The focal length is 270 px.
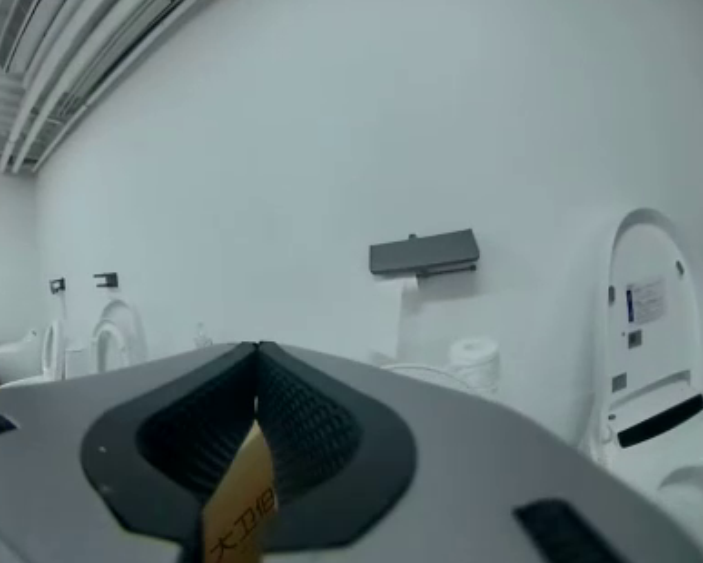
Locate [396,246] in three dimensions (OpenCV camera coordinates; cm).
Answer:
(13.0, -9.7, 80.0)

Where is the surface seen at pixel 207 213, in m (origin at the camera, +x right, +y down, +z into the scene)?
(-0.593, -0.271, 1.015)

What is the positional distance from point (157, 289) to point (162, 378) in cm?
143.4

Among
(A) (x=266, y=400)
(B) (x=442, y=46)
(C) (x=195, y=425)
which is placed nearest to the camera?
(C) (x=195, y=425)

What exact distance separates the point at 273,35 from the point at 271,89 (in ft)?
0.88

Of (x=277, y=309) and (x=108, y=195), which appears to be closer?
(x=277, y=309)

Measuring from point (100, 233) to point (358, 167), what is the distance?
175.6 centimetres

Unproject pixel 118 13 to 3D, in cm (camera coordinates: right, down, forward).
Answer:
(-112.6, -136.7, 63.1)

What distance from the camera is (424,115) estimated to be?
74.2 cm

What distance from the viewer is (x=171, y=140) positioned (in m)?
1.02

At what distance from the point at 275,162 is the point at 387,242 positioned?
1.594ft

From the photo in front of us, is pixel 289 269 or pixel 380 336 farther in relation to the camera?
pixel 289 269

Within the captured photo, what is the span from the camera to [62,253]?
1.59 metres

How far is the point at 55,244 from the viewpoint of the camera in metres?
1.64

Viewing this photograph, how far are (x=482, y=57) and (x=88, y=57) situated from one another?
210.9cm

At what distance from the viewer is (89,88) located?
1.09 metres

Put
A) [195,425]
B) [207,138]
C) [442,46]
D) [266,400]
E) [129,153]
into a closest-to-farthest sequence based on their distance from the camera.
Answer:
1. [195,425]
2. [266,400]
3. [442,46]
4. [207,138]
5. [129,153]

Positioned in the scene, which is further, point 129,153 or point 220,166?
point 129,153

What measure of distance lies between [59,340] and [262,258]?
1.61m

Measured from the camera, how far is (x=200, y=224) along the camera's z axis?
3.390ft

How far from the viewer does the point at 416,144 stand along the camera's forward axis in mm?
764

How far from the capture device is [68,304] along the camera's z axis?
1.66m

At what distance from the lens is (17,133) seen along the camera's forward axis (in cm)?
102.4
